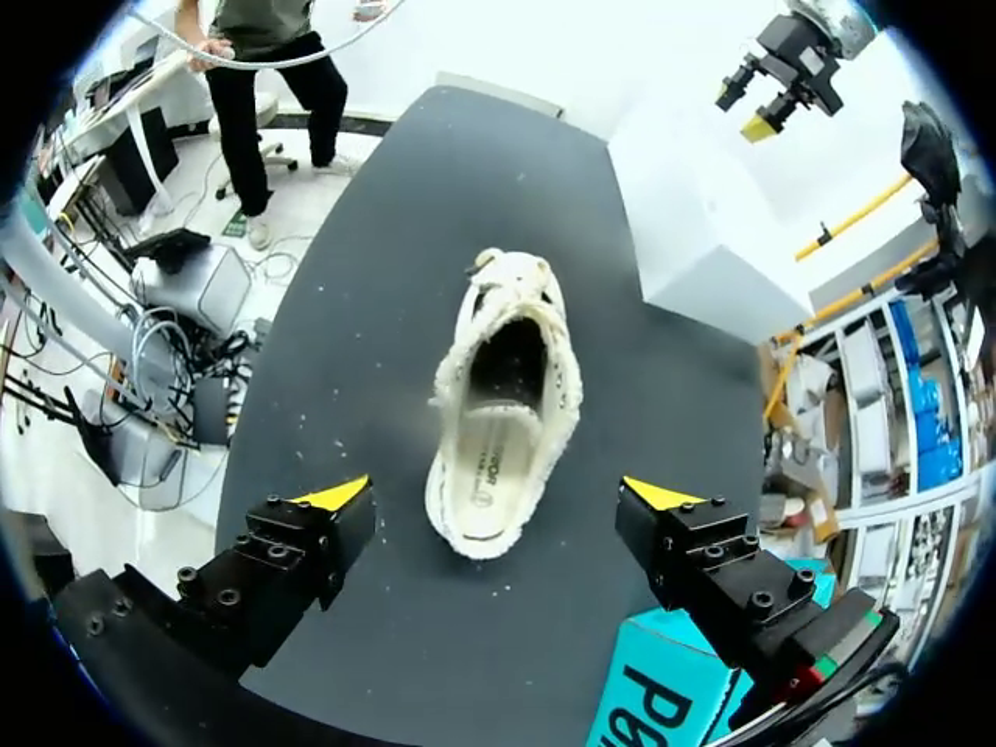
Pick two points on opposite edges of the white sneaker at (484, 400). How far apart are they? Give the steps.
True size ≈ 9.2 cm
Edges: (434, 383), (571, 430)
Size in pixels = √((571 − 434)² + (430 − 383)²) = 145 px
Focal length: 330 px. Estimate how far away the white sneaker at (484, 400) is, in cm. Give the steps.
Distance = focal length × true size / size in pixels = 330 × 9.2 / 145 = 20.9 cm
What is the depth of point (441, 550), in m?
0.241
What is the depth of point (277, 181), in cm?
104.7
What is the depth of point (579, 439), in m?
0.309
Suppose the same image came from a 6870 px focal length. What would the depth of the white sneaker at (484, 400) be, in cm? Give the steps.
Distance = focal length × true size / size in pixels = 6870 × 9.2 / 145 = 435.9 cm
